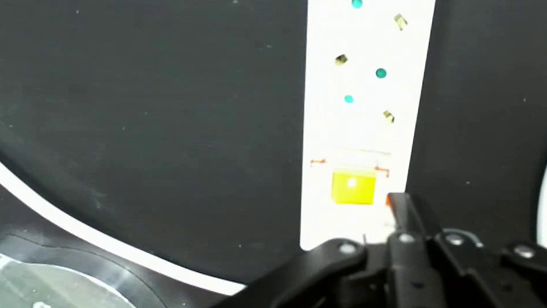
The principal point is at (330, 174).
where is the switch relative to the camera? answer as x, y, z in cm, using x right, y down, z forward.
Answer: (1.1, 0.7, 20.4)
